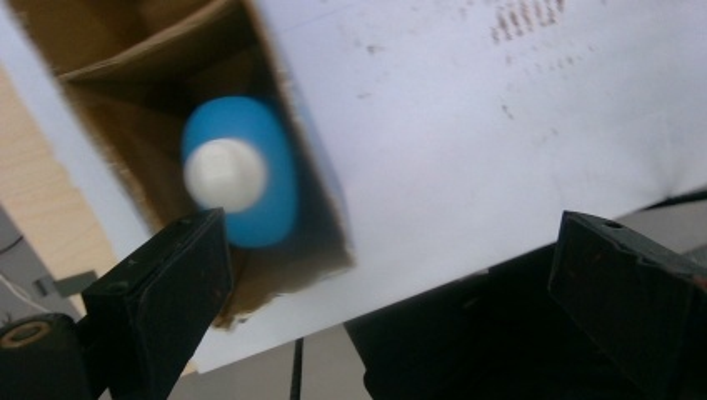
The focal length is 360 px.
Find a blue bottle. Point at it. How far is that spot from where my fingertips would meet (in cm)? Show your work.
Where the fingertips would meet: at (384, 224), depth ≈ 11.4 cm
Blue bottle: at (237, 154), depth ≈ 17.3 cm
Ahead = object depth - fingertip depth = 17.3 - 11.4 = 5.9 cm
Right of the fingertips ≈ -6.5 cm
Down from the fingertips ≈ -3.0 cm
Total distance = √(ahead² + right² + down²) = √(5.9² + (-6.5)² + (-3.0)²) = 9.3 cm
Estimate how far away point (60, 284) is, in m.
0.39
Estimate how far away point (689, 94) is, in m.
0.39
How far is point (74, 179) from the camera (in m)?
0.35
